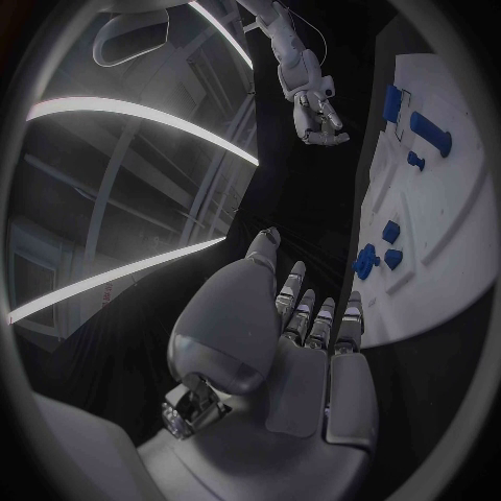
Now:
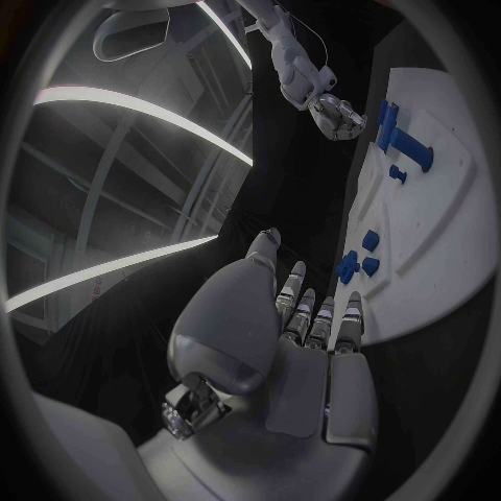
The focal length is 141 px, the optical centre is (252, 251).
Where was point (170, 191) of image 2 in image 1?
[177, 195]
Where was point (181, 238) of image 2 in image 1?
[189, 241]
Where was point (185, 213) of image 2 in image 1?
[192, 216]
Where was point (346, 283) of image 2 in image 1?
[363, 278]
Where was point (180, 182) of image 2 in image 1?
[186, 185]
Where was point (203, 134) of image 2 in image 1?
[207, 136]
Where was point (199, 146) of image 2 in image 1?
[204, 149]
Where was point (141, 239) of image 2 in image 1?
[149, 244]
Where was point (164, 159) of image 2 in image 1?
[169, 164]
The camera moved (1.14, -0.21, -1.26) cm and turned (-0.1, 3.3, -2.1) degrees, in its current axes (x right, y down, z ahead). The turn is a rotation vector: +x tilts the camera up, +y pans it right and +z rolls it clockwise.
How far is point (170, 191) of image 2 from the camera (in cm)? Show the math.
Match in image 1: (177, 195)
Lens distortion: too large to triangulate
Depth by eye ≈ 212.8 cm
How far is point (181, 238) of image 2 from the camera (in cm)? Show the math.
Match in image 1: (189, 241)
Lens distortion: too large to triangulate
Depth by eye ≈ 243.1 cm
